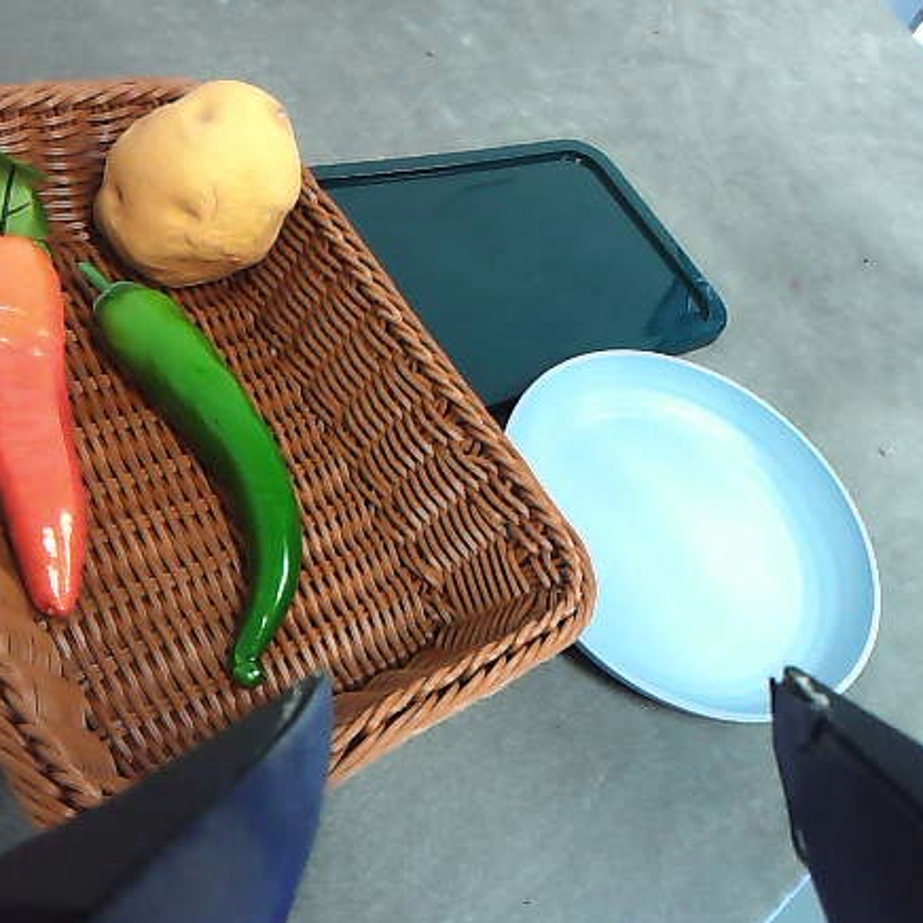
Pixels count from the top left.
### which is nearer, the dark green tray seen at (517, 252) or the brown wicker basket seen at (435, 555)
the brown wicker basket

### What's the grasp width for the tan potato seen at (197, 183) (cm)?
8.4 centimetres

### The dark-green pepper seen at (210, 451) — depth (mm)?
353 millimetres

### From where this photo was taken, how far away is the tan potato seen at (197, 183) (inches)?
14.1 inches

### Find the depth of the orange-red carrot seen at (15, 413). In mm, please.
323 millimetres

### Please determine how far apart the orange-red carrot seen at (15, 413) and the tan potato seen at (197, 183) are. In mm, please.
107 millimetres

